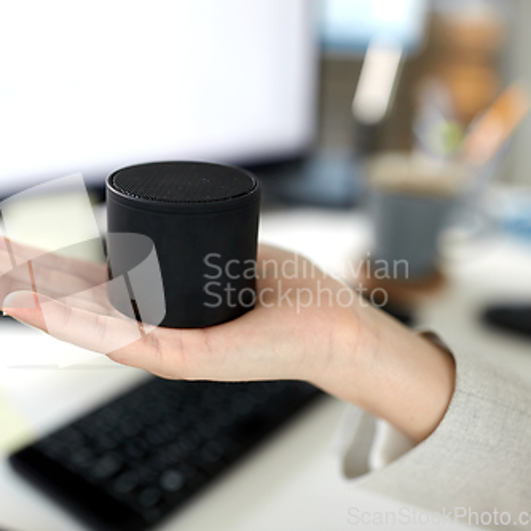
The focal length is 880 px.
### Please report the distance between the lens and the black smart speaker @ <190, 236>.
14.9in

